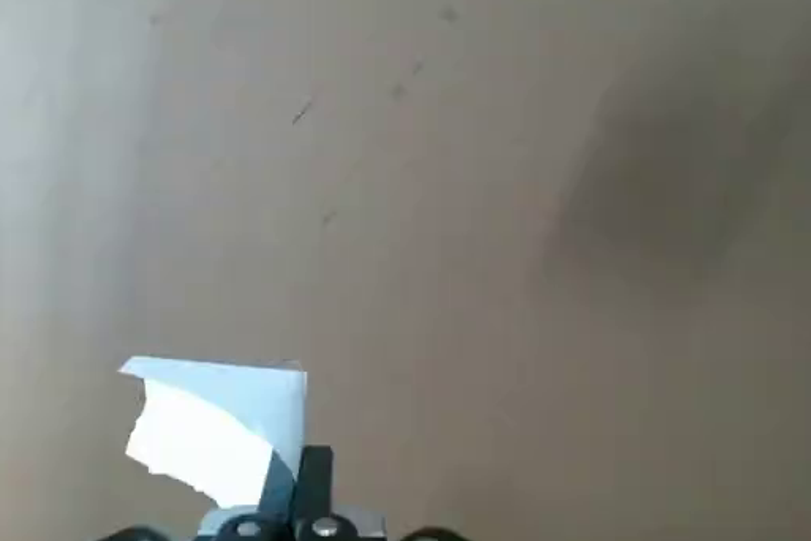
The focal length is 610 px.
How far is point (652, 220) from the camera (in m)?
0.312
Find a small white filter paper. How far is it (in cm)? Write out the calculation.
Location: (215, 419)
Edges: (205, 492), (216, 365)
Apparent size = sqrt((216 - 205)^2 + (492 - 365)^2) = 127 px
Real size ≈ 3.5 cm
Distance from the camera = focal length * real size / apparent size = 610 * 3.5 / 127 = 16.8 cm
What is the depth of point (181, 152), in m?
0.324
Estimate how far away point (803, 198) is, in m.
0.301
